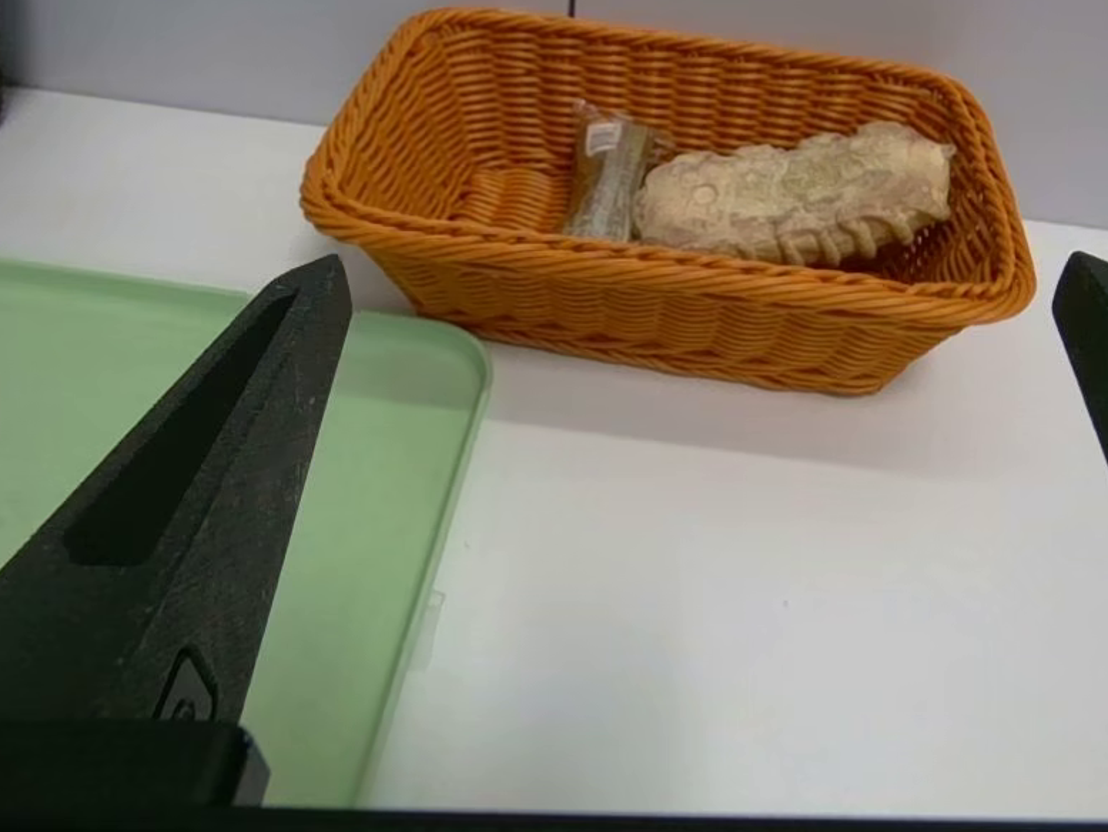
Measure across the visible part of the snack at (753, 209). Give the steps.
True size ≈ 14.2 cm
Edges: (638, 229), (949, 177)
Size in the image = √((949 - 638)² + (229 - 177)²) = 315 px
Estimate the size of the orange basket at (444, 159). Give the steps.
True size ≈ 29.2 cm
Edges: (316, 154), (1028, 252)
Size in the image = √((1028 - 316)² + (252 - 154)²) = 719 px
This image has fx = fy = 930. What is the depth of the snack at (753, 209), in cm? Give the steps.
Distance from the camera = focal length × true size / size in the image = 930 × 14.2 / 315 = 41.9 cm
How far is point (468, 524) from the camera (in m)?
0.364
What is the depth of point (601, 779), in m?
0.297
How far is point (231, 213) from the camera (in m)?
0.497
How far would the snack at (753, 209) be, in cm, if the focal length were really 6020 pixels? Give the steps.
Distance from the camera = focal length × true size / size in the image = 6020 × 14.2 / 315 = 271.4 cm
